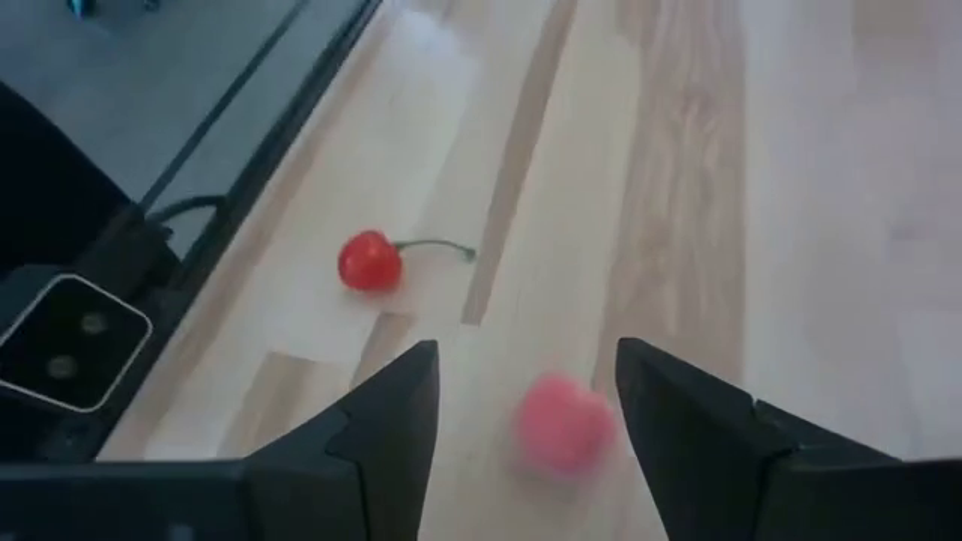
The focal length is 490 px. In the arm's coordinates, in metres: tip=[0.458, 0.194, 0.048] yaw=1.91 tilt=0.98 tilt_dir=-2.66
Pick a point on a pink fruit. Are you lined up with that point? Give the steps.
Pink fruit: pixel (565, 424)
Spot straight below the gripper: (544, 405)
Gap right in the picture ≈ 0.006 m
Gap up in the picture ≈ -0.005 m
Picture right, in the arm's axes = (cos(yaw), sin(yaw)) = (cos(1.91), sin(1.91)) = (-0.333, 0.943)
Picture up, in the arm's axes = (-sin(yaw), cos(yaw)) = (-0.943, -0.333)
Move = gap right * picture right + gap up * picture up = 0.006 * (-0.333, 0.943) + (-0.005) * (-0.943, -0.333) = (0.003, 0.007) m
New position = tip + move = (0.458, 0.194) + (0.003, 0.007) = (0.461, 0.201) m
Length of the move = sqrt(0.003^2 + 0.007^2) = 0.008 m
Lined up (within 0.02 m)? 0.008 < 0.02, so yes
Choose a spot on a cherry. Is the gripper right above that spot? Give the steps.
Cherry: pixel (369, 260)
Spot straight below the gripper: (544, 405)
Gap right in the picture ≈ -0.065 m
Gap up in the picture ≈ 0.065 m
Picture right, in the arm's axes = (cos(yaw), sin(yaw)) = (cos(1.91), sin(1.91)) = (-0.333, 0.943)
Picture up, in the arm's axes = (-sin(yaw), cos(yaw)) = (-0.943, -0.333)
Move = gap right * picture right + gap up * picture up = -0.065 * (-0.333, 0.943) + 0.065 * (-0.943, -0.333) = (-0.040, -0.083) m
New position = tip + move = (0.458, 0.194) + (-0.040, -0.083) = (0.418, 0.111) m
Length of the move = sqrt((-0.040)^2 + (-0.083)^2) = 0.092 m
Lined up (within 0.02 m)? 0.092 >= 0.02, so no
